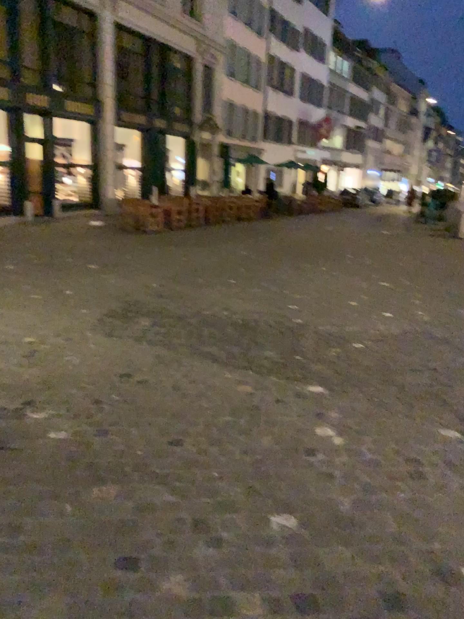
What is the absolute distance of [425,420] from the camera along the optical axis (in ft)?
9.28

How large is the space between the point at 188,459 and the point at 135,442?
32cm

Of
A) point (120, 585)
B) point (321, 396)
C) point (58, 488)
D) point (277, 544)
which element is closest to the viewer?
point (120, 585)

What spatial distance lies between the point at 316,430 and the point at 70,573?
4.64 feet

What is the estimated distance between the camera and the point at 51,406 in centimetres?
294

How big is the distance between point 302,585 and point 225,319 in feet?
10.2

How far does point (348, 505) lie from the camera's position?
2.09 meters

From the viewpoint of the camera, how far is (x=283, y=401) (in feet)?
9.99

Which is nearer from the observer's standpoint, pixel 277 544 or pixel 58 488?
pixel 277 544

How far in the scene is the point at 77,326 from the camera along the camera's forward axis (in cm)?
447

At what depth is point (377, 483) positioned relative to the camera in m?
2.24

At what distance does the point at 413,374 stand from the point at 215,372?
1336 mm

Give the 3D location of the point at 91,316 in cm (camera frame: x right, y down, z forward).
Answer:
(-129, 13, 477)

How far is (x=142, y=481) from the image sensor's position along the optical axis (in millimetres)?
2232

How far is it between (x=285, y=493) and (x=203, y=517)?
1.23ft

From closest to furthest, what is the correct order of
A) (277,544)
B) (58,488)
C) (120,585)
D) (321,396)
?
(120,585), (277,544), (58,488), (321,396)

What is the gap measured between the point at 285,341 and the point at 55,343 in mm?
1812

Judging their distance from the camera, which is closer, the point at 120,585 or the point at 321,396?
the point at 120,585

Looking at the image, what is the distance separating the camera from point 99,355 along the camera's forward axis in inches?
149

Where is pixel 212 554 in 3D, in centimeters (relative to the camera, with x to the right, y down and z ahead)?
(-6, 89, 181)

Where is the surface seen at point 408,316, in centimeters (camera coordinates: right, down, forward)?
(164, 13, 476)

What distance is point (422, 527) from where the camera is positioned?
6.46 feet
